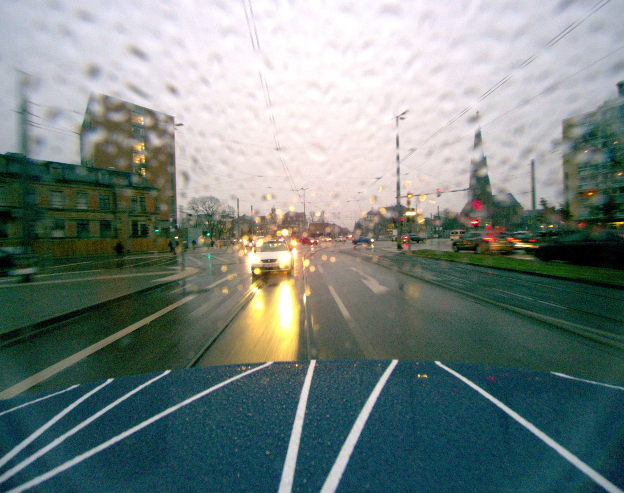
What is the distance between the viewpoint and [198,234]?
51576 mm

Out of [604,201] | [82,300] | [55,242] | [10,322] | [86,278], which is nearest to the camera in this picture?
[10,322]

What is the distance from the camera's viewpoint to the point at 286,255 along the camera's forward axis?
35.5 ft

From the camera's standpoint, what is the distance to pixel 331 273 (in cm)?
1104

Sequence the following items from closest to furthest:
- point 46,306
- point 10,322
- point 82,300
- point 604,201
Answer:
point 10,322 < point 46,306 < point 82,300 < point 604,201

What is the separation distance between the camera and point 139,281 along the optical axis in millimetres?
10720

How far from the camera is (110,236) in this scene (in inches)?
1563

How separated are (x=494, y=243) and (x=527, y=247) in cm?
428

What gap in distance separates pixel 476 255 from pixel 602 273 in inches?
263

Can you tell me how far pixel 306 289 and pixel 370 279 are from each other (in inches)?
106

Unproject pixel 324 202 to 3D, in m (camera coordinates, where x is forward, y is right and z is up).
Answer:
(28.58, 1.56, 5.20)

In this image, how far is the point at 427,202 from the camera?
59.5 feet

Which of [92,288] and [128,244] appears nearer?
[92,288]

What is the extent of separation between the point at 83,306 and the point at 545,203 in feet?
152

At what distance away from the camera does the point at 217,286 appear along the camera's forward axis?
9014 mm

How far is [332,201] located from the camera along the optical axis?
111 ft

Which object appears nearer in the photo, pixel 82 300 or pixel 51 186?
pixel 82 300

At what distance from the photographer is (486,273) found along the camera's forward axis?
948 centimetres

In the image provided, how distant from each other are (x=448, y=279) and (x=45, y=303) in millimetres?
12389

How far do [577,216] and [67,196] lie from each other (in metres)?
87.1

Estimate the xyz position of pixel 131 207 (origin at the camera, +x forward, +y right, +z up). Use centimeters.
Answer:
(4103, -3039, 663)

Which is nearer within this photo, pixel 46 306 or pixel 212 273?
pixel 46 306

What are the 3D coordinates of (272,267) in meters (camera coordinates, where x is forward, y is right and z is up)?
(10.09, -1.60, -0.88)
